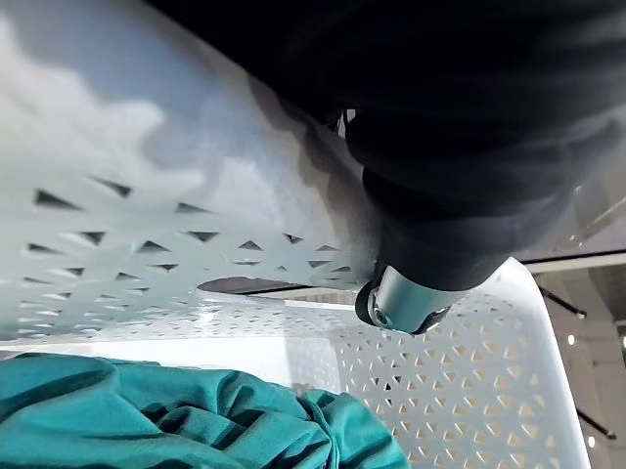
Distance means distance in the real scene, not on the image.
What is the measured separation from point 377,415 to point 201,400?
0.14 m

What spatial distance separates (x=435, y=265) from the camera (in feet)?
0.25

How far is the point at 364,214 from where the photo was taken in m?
0.09

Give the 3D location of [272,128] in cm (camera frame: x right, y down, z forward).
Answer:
(-1.1, -2.7, 6.8)

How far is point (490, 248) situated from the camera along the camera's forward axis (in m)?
0.07

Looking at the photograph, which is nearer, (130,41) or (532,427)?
(130,41)

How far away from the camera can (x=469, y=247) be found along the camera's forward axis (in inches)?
2.64

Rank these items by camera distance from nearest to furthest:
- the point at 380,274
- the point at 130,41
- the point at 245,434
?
1. the point at 130,41
2. the point at 380,274
3. the point at 245,434

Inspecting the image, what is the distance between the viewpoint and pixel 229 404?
165mm

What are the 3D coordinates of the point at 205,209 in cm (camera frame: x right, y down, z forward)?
(-2.5, -0.7, 6.4)

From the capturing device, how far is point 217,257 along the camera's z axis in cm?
8.5

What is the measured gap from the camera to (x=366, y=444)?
186 millimetres

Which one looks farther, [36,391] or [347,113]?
[36,391]

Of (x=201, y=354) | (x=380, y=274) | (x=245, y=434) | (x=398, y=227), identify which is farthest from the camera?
(x=201, y=354)

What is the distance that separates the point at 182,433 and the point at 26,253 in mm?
109

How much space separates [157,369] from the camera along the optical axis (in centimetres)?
15.4

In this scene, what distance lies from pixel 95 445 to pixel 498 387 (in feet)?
0.72

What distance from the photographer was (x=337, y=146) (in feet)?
0.27

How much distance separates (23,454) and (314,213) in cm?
12.5

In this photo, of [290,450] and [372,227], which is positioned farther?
[290,450]

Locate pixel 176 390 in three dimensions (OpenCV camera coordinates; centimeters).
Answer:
(-7.5, 7.6, 15.5)

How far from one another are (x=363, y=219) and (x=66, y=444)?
132 millimetres

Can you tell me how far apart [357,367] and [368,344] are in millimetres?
24
